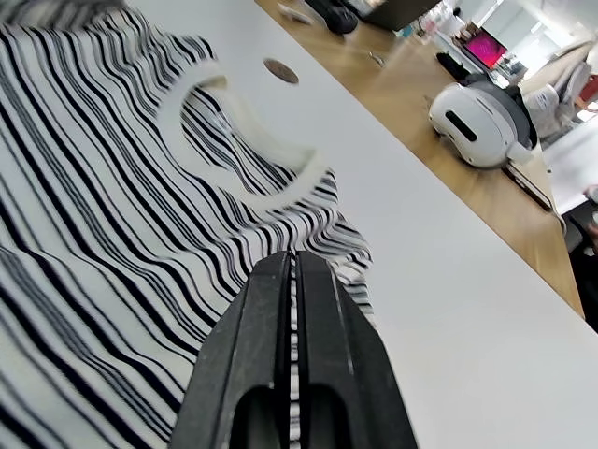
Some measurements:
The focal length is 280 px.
Along the camera's viewing axis, the surface at (235, 327) is 65mm out.
The surface at (190, 320) sits 139mm from the camera.
The surface at (242, 137) lies at roughly 246mm from the camera.
The estimated distance from the surface at (177, 282) to the surface at (12, 403) is 72mm.
With the surface at (12, 403) set to zero depth, the surface at (177, 282) sits at 51mm.
The straight-line distance between the surface at (242, 137) and the surface at (235, 327) is 214mm.
The surface at (186, 56) lies at roughly 256mm from the camera.
